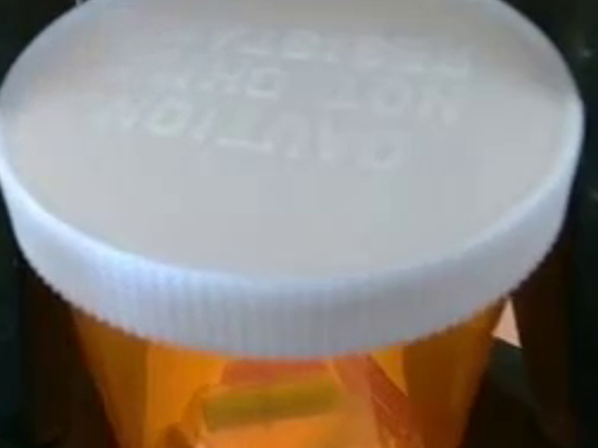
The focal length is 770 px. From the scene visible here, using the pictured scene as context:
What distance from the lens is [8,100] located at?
0.060 m

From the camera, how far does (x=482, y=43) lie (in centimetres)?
6.8

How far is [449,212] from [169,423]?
0.033 m

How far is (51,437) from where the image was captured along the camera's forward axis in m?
0.067

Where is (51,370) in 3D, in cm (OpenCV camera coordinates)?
(-2.4, 1.4, 7.1)

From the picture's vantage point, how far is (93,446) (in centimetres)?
7.7

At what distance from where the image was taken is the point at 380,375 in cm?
6.5

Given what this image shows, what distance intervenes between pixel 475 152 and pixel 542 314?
2.3 centimetres

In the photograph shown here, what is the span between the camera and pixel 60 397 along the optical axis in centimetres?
7.2

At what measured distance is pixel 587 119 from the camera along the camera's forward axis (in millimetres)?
65

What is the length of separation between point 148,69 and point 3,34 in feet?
0.046

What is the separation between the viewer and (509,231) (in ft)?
0.175

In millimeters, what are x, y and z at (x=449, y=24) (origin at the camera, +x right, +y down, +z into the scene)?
(13, -18, 71)

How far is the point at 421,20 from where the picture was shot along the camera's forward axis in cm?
7.1

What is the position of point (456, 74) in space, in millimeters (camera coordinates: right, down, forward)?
(13, -12, 65)

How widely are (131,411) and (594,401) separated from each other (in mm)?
43
